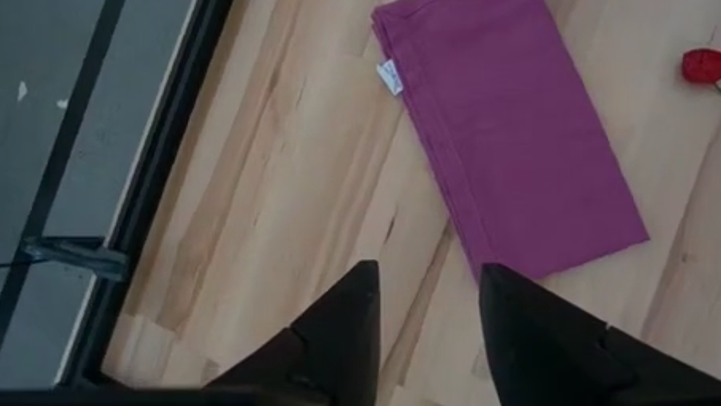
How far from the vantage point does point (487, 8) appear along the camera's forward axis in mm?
370

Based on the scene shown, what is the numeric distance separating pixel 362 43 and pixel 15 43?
66.76 inches

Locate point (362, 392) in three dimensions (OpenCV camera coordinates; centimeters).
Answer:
(0.0, 2.9, 7.9)

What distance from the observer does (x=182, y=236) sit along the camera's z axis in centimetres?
44.2

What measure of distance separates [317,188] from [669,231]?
9.94 inches

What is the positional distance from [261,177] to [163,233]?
0.103 metres

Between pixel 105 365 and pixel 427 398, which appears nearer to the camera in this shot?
pixel 427 398

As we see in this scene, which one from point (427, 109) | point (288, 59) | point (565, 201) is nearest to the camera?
point (565, 201)

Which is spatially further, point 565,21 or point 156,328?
point 156,328

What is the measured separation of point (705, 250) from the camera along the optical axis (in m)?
0.323

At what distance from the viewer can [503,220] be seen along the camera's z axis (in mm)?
355

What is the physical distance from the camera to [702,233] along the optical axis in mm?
325

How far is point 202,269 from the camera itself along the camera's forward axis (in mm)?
433

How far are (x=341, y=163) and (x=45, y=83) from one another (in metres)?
1.563

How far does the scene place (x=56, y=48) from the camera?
160.5 cm

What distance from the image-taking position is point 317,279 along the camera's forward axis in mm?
402

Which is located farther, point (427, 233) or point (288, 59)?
point (288, 59)

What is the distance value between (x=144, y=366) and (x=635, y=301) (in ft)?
1.269

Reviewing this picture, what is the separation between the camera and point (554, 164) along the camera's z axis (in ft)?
1.149

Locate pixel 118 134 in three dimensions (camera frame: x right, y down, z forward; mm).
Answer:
(-694, -197, 1503)

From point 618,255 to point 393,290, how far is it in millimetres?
158

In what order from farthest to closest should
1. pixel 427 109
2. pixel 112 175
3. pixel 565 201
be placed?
pixel 112 175
pixel 427 109
pixel 565 201

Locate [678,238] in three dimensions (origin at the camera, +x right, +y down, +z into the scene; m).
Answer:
(0.210, 0.023, 0.329)
